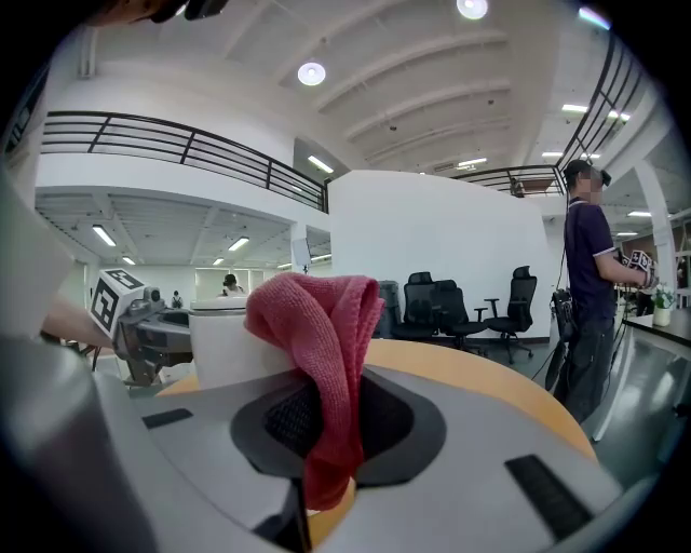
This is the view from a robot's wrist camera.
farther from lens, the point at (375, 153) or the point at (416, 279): The point at (375, 153)
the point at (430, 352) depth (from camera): 0.56 metres
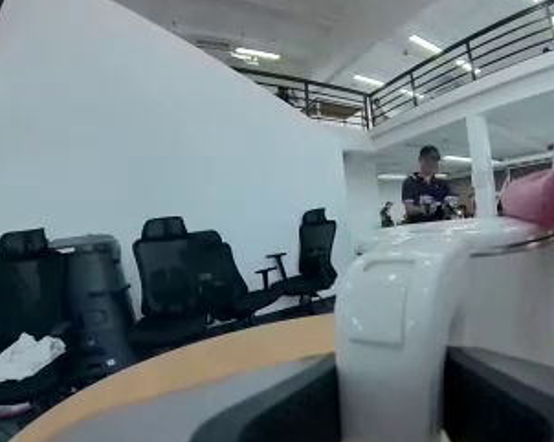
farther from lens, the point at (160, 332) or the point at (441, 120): The point at (441, 120)
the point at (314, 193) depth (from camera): 3.37 metres
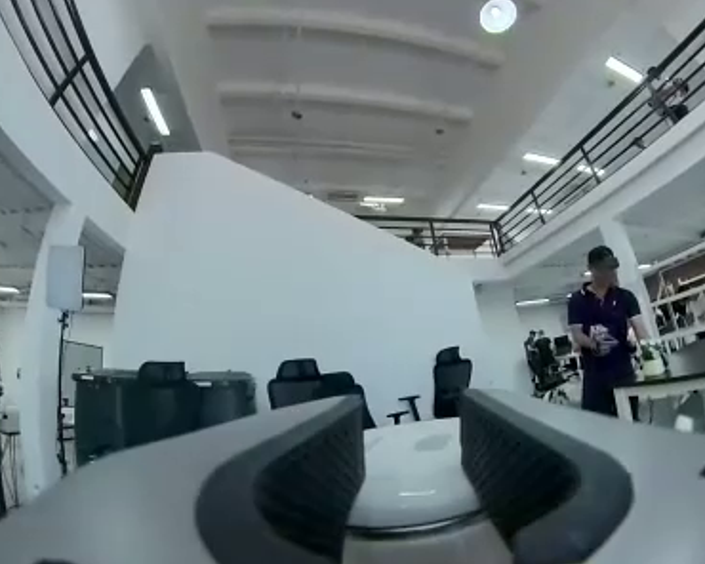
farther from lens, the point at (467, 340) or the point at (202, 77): The point at (202, 77)
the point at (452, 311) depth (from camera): 3.26 metres
